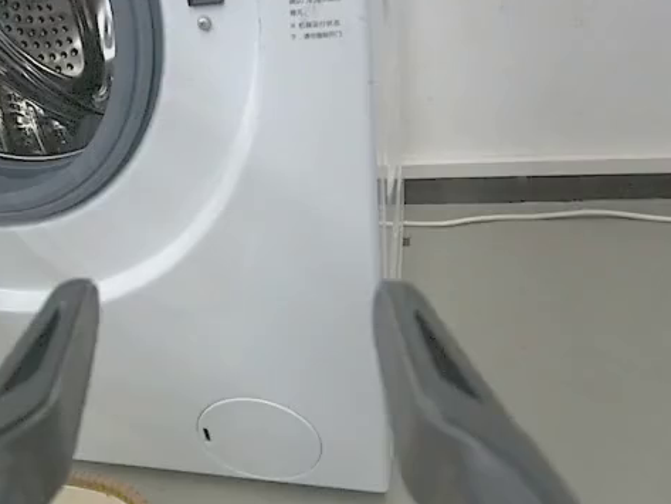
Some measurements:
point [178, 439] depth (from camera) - 638 millimeters
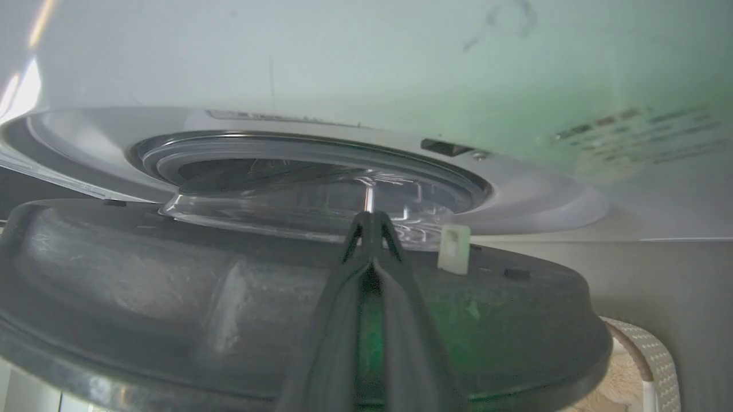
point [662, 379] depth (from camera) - 292 millimeters
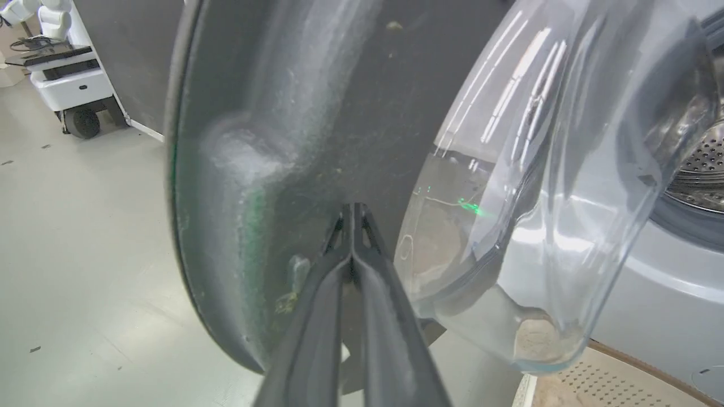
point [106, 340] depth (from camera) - 605 millimeters
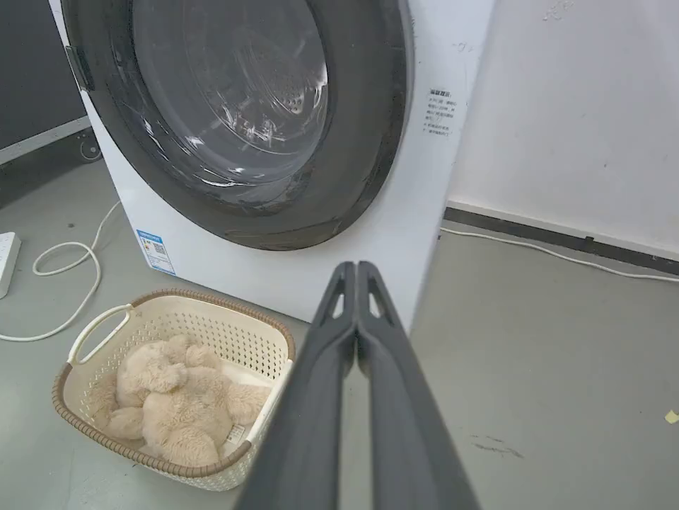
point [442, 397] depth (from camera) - 627 millimeters
